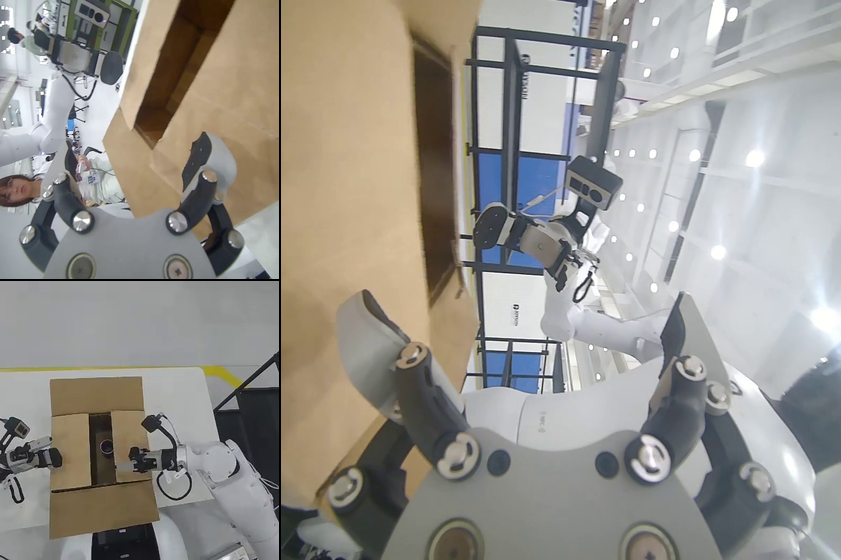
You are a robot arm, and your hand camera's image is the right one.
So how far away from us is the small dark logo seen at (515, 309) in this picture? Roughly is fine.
About 373 cm.
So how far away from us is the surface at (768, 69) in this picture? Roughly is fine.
About 329 cm.
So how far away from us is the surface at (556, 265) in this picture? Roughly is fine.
About 33 cm.
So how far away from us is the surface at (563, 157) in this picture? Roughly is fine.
About 293 cm.
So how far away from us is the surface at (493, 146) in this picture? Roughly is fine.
About 281 cm.
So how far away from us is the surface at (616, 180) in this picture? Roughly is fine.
About 30 cm.
